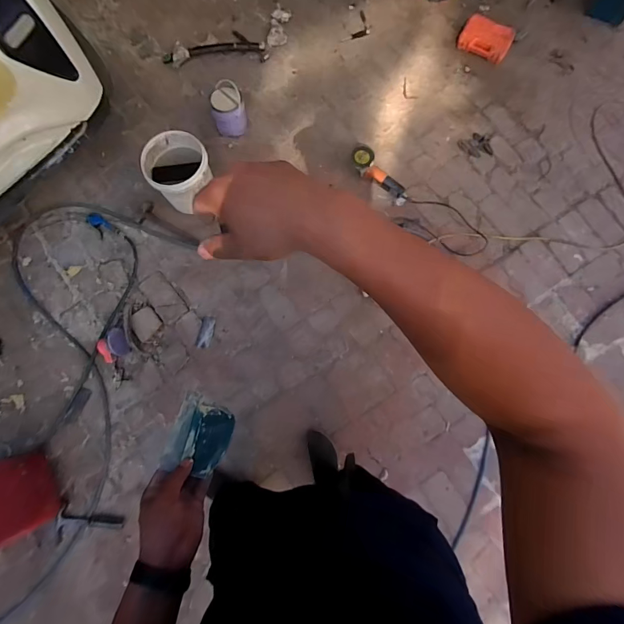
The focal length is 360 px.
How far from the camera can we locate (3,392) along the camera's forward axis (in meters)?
1.56

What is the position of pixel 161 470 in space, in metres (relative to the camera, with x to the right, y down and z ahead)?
(-0.227, 0.238, 0.540)

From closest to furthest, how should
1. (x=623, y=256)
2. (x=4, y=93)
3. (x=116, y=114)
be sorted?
1. (x=4, y=93)
2. (x=623, y=256)
3. (x=116, y=114)

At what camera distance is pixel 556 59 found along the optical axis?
1.84m

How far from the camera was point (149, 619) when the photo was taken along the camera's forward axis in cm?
43.5

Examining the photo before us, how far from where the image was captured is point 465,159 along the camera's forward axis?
172.8cm

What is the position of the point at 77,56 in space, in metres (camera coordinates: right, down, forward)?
(-0.830, -0.905, 1.273)

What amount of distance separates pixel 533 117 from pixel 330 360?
1555 millimetres

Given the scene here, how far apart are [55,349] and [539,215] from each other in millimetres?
2292

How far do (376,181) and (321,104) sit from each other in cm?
52.6

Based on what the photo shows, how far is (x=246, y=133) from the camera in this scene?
1762 millimetres

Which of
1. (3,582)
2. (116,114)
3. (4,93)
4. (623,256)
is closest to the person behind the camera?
(4,93)

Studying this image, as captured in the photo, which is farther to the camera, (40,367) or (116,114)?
(116,114)

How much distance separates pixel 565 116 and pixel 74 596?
10.125 feet

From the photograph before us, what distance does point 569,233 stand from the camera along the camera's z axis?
1.65 metres

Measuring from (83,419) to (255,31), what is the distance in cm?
206.2

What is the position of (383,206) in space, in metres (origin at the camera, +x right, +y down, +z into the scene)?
(0.337, -0.502, 1.703)

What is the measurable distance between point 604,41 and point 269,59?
5.630 feet

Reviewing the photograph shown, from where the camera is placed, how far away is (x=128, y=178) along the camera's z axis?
1701 millimetres

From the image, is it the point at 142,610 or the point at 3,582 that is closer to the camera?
the point at 142,610

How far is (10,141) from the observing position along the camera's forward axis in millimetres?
1225

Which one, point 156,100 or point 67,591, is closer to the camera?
point 67,591

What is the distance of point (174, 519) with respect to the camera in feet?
1.58
